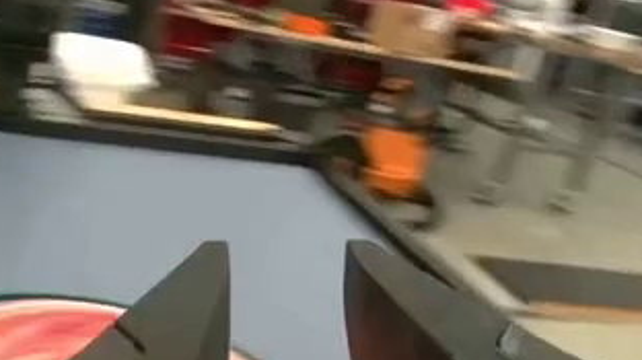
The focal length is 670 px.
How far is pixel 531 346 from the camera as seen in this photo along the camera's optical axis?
76mm

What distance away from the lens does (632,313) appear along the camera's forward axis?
9.203ft

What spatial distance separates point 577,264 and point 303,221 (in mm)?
2750

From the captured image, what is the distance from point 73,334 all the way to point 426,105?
10.280ft

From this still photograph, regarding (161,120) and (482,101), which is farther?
(482,101)

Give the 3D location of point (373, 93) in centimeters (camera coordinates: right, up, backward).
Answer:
(24.2, 42.6, -334.9)

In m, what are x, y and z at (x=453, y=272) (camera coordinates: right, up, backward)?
(0.111, -0.079, -0.605)

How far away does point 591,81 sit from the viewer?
430.6cm

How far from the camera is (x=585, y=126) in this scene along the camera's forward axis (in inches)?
166.90

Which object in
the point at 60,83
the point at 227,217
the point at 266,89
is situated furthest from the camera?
the point at 266,89

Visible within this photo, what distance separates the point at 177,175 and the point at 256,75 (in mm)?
2463

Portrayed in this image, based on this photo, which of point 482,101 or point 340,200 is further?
point 482,101

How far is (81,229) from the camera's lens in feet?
1.664

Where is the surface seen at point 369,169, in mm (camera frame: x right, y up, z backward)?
(205, 49, -3116)

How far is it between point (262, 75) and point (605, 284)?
5.673ft

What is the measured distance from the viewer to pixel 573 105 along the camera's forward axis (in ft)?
14.184

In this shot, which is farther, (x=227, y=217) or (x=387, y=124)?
(x=387, y=124)

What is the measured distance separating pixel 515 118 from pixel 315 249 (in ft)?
10.530

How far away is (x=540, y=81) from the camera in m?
3.556

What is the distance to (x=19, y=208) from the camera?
511 millimetres

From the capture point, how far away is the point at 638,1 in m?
5.091

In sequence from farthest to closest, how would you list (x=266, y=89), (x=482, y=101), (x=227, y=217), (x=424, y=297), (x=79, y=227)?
(x=482, y=101), (x=266, y=89), (x=227, y=217), (x=79, y=227), (x=424, y=297)

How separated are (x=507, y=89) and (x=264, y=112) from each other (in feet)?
4.576
